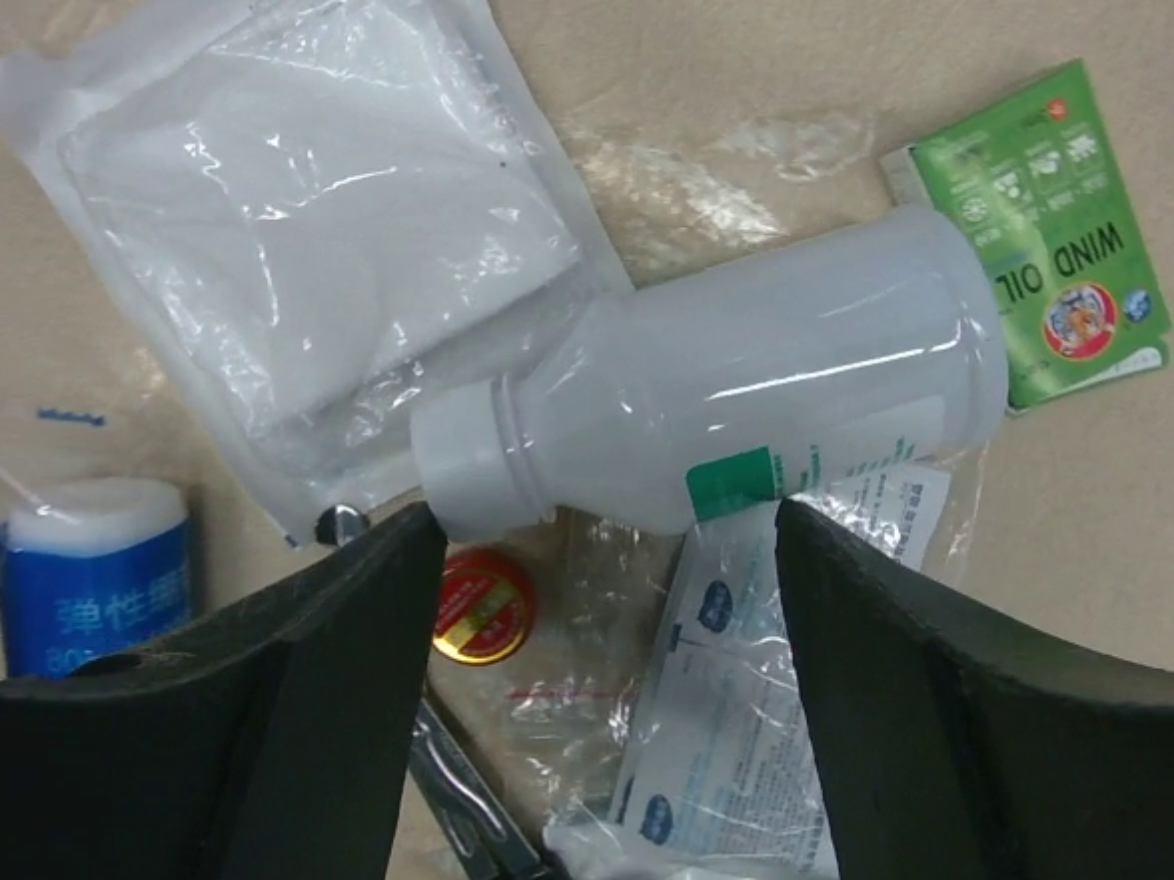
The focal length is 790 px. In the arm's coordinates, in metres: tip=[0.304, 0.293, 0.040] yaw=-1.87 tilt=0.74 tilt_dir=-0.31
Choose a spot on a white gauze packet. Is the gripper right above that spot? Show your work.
White gauze packet: pixel (312, 178)
Spot straight below the gripper: (607, 519)
Error right in the image ≈ -0.054 m
Error up in the image ≈ 0.062 m
Image right, in the arm's axes = (cos(yaw), sin(yaw)) = (cos(-1.87), sin(-1.87)) = (-0.295, -0.956)
Image up, in the arm's axes = (-sin(yaw), cos(yaw)) = (0.956, -0.295)
Move = error right × image right + error up × image up = -0.054 × (-0.295, -0.956) + 0.062 × (0.956, -0.295) = (0.075, 0.033) m
Goal = tip + move = (0.304, 0.293) + (0.075, 0.033) = (0.379, 0.326) m
Distance to move = √(0.075² + 0.033²) = 0.082 m
Lined up (within 0.02 m)? 0.082 ≥ 0.02, so no
